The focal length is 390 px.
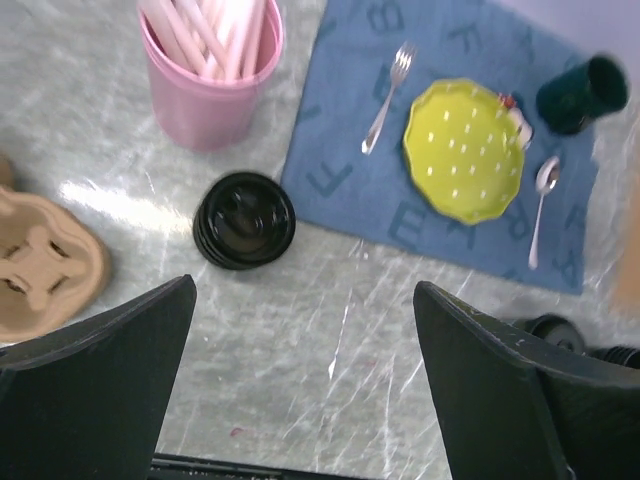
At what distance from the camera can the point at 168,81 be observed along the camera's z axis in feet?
0.982

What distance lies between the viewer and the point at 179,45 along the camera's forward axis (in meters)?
0.320

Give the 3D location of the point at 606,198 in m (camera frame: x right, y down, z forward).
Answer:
(0.482, -0.074, 0.649)

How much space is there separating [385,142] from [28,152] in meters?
0.391

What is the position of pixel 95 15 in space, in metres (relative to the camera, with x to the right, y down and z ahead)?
(-0.234, -0.238, 0.405)

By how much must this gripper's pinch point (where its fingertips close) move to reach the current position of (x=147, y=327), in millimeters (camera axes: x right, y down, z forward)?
(-42, 6, -40)

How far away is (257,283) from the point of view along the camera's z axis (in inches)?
17.21

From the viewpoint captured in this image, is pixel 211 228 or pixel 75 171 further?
pixel 75 171

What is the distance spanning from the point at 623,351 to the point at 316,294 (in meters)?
0.386

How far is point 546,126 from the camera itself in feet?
1.973

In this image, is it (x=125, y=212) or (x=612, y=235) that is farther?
(x=612, y=235)

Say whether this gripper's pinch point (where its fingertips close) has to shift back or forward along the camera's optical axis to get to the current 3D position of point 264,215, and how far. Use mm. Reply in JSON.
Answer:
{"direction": "forward", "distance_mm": 234}

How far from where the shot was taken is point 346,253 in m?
0.477

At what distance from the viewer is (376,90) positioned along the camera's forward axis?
19.89 inches

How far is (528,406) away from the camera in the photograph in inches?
2.72

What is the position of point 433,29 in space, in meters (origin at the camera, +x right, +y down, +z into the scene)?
(0.162, -0.301, 0.547)

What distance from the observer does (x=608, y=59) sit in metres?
0.556

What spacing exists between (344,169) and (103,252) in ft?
0.913

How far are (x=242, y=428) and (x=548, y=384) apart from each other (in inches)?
16.26

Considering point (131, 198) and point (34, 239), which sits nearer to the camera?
point (34, 239)

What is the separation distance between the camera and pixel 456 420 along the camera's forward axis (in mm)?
104

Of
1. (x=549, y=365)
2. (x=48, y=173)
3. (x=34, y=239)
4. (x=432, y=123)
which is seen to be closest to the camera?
(x=549, y=365)

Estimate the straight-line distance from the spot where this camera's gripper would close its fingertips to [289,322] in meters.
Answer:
0.306

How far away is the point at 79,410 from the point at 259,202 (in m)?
0.313

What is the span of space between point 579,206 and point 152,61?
63.8cm

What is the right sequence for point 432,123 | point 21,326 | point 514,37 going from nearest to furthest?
1. point 21,326
2. point 432,123
3. point 514,37

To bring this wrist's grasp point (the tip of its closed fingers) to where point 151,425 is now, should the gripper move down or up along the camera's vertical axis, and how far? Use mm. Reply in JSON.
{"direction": "down", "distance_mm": 36}
